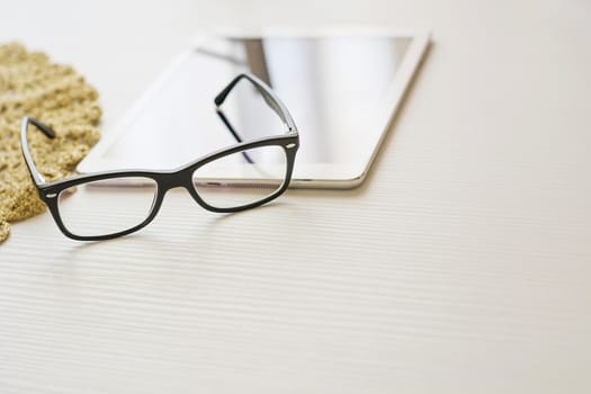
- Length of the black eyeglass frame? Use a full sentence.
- Judging from the image, the black eyeglass frame is about 138 mm long.
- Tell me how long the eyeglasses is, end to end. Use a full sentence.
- The overall length of the eyeglasses works out to 137 mm.
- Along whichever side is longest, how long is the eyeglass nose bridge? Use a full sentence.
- The estimate for the length of the eyeglass nose bridge is 18 mm.
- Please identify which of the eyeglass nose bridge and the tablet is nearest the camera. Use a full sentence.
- In the comparison between the eyeglass nose bridge and the tablet, the closer to the camera is the eyeglass nose bridge.
